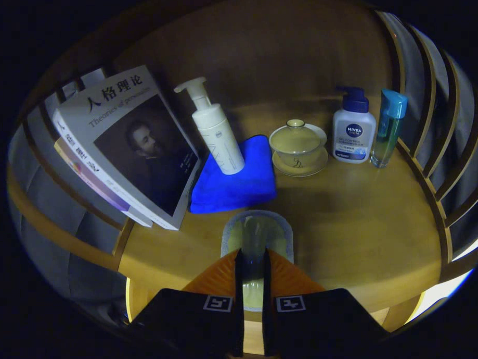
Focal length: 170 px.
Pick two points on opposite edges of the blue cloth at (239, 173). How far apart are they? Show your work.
True size ~ 12.6 cm
Edges: (197, 182), (272, 167)
Size in the image = sqrt((272 - 197)**2 + (182 - 167)**2) = 76 px
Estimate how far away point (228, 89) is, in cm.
24.4
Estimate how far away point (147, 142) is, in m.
0.199
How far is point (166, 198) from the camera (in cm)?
23.1
